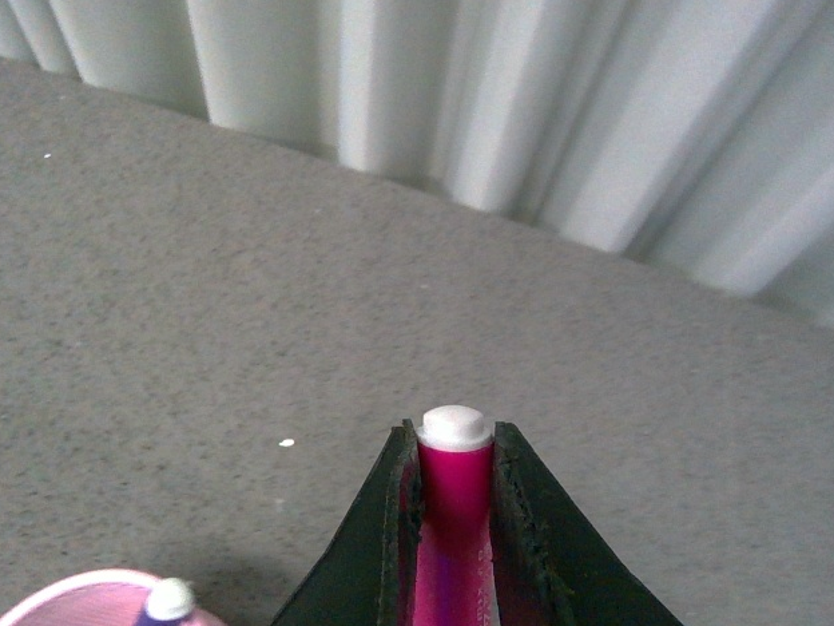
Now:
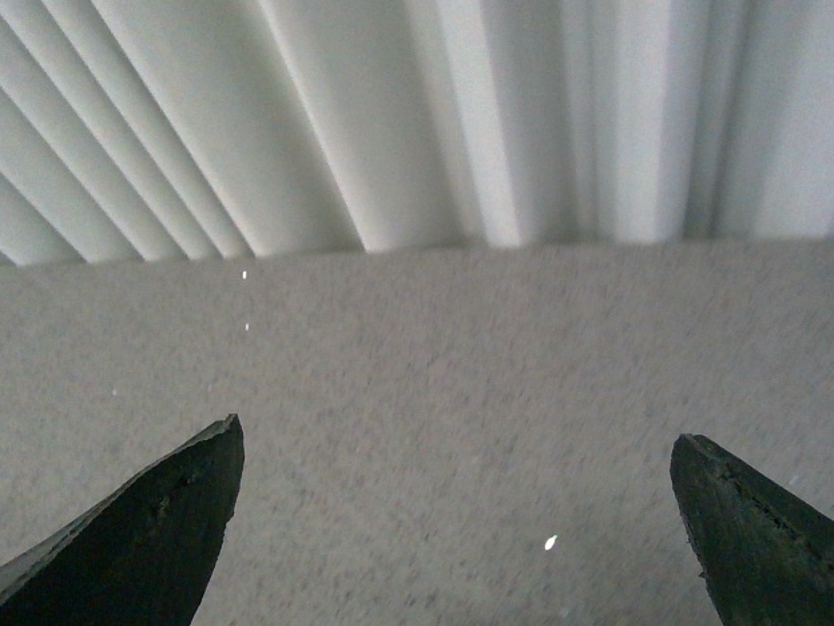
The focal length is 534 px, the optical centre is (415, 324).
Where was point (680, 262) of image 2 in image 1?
[493, 235]
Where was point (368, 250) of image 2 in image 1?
[213, 122]
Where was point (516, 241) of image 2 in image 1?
[361, 166]
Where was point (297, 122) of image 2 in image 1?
out of view
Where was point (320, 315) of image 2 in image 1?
[137, 171]
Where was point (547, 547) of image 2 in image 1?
[284, 445]
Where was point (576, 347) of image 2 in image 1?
[377, 280]
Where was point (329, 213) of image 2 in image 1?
[180, 66]
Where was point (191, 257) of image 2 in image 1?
out of view
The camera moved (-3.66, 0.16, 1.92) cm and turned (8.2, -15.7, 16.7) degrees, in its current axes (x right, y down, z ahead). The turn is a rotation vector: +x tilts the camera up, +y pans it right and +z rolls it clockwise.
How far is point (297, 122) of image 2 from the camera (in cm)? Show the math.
Match in image 1: out of view, so can't triangulate
Depth by eye ~ 47.8 cm
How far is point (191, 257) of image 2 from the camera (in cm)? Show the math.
Match in image 1: out of view, so can't triangulate
Depth by eye ~ 62.0 cm
